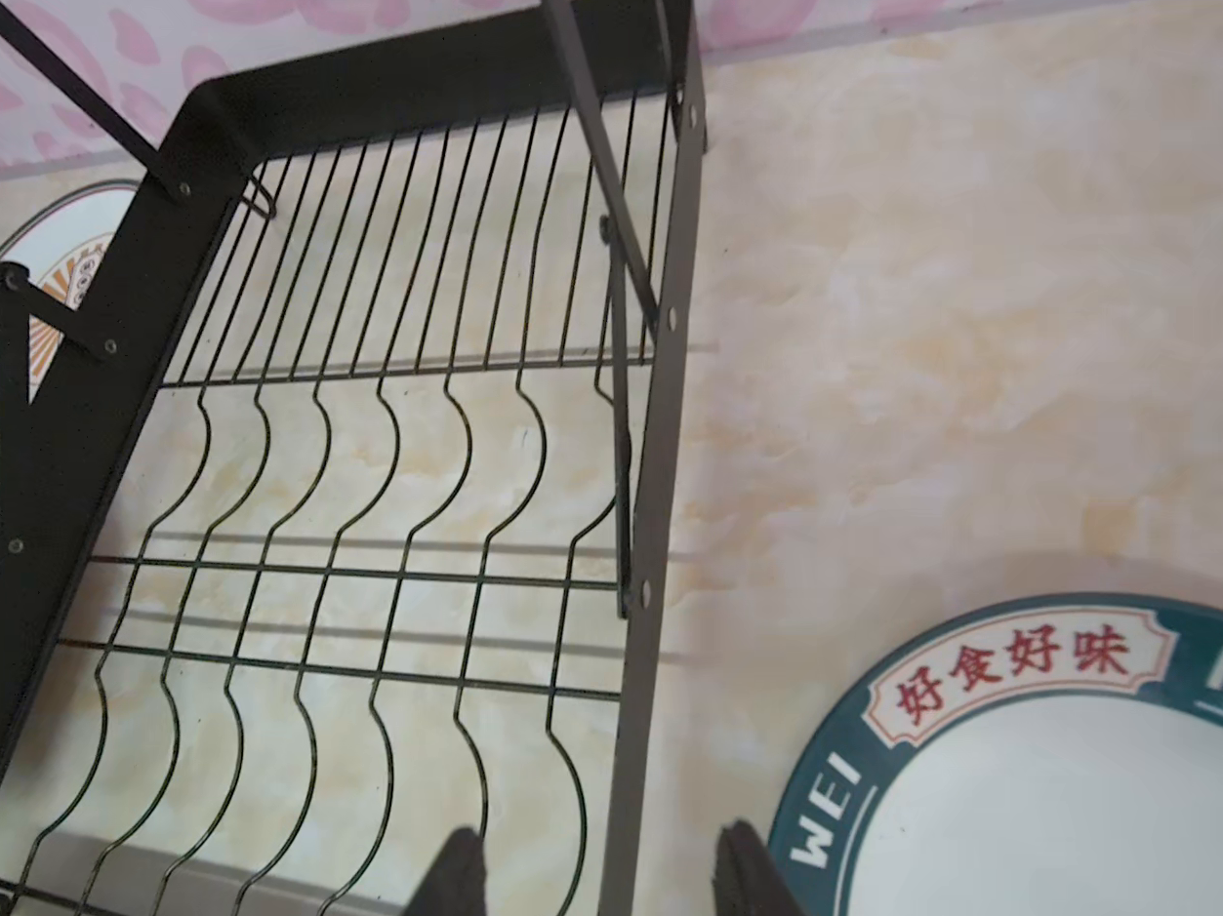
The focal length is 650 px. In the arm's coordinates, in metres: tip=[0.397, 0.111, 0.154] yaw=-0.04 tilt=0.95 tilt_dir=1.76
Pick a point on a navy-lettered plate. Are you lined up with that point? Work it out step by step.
Navy-lettered plate: at (1135, 838)
Where the gripper would land, going straight down: (710, 841)
Gap right in the image ≈ 0.121 m
Gap up in the image ≈ 0.001 m
Image right, in the arm's axes = (cos(yaw), sin(yaw)) = (cos(-0.04), sin(-0.04)) = (0.999, -0.040)
Image up, in the arm's axes = (-sin(yaw), cos(yaw)) = (0.040, 0.999)
Move = gap right × image right + gap up × image up = 0.121 × (0.999, -0.040) + 0.001 × (0.040, 0.999) = (0.121, -0.004) m
Target = tip + move = (0.397, 0.111) + (0.121, -0.004) = (0.518, 0.107) m
Distance to move = √(0.121² + (-0.004)²) = 0.121 m
Lined up (within 0.02 m)? 0.121 ≥ 0.02, so no
